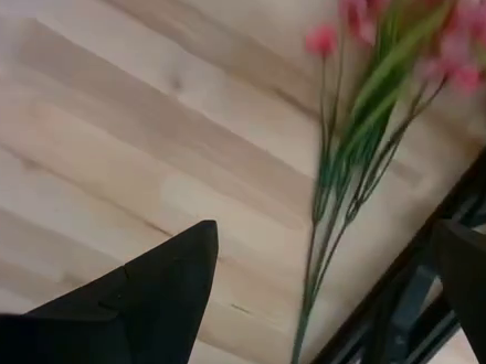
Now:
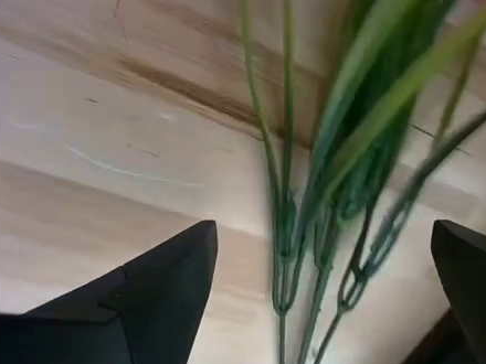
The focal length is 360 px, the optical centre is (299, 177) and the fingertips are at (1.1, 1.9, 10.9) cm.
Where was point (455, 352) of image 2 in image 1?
[406, 266]
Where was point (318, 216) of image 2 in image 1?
[341, 166]
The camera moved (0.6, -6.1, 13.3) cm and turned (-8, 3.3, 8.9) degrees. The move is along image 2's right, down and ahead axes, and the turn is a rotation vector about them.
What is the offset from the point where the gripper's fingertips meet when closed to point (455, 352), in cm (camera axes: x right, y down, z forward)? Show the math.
In image 1: (406, 266)
Lens distortion: small
With the camera's turn undone = (406, 266) rotated by (8, -3.3, -8.9) degrees = (390, 198)
Disparity in y = 198 − 352 = -154 px
Pixels from centre = 198 − 177 = 21 px
Depth = (focal length × move down − pixels from centre × move ahead) ÷ disparity = (360 × (-6.1) − 21 × 13.3) ÷ (-154) = (-2196 − 279.3) ÷ (-154) = -2475.3 ÷ (-154) = 16.1 cm
Right of the camera ≈ 7.1 cm
Down from the camera ≈ 8.0 cm
From the fingertips = (right, down, depth) − fingertips = (7.1, 8.0, 16.1) − (1.1, 1.9, 10.9) = (6.0, 6.1, 5.2) cm
Would the fingertips close on that exact spot? no
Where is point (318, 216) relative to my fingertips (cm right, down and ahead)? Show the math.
In image 1: (341, 166)
Lens distortion: small
With the camera's turn undone = (341, 166) rotated by (8, -3.3, -8.9) degrees = (314, 111)
Disparity in y = 111 − 216 = -105 px
Pixels from centre = 111 − 177 = -66 px
Depth = (focal length × move down − pixels from centre × move ahead) ÷ disparity = (360 × (-6.1) − (-66) × 13.3) ÷ (-105) = (-2196 − (-877.8)) ÷ (-105) = -1318.2 ÷ (-105) = 12.6 cm
Right of the camera = (x − centre x) × depth ÷ focal length = (318 − 299) × 12.6 ÷ 360 = 0.7 cm
Down from the camera = (y − centre y) × depth ÷ focal length = (216 − 177) × 12.6 ÷ 360 = 1.4 cm
From the fingertips = (right, down, depth) − fingertips = (0.7, 1.4, 12.6) − (1.1, 1.9, 10.9) = (-0.4, -0.5, 1.7) cm
Would the fingertips close on that exact spot? no
